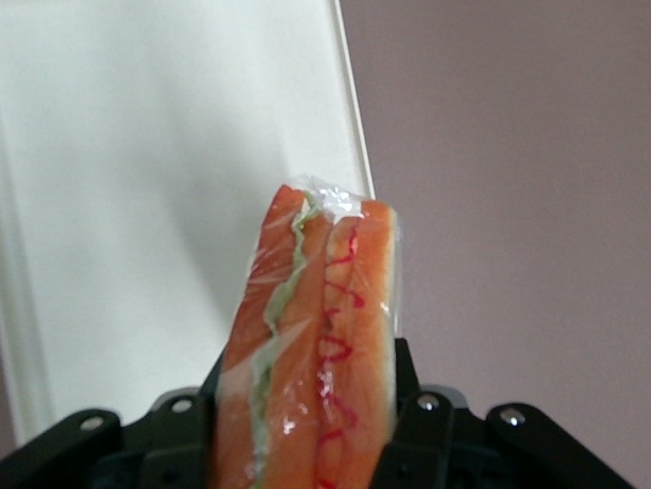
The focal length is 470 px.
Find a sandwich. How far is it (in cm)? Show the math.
Position in the image: (311, 343)
Opposite edges: (231, 332), (393, 339)
Apparent span = sqrt((393 - 231)^2 + (339 - 332)^2) = 162 px
Actual span ≈ 4.7 cm
Distance from the camera = focal length * actual span / apparent span = 470 * 4.7 / 162 = 13.6 cm
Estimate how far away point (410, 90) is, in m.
0.37
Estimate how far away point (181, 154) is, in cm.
34.0
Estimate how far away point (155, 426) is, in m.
0.10
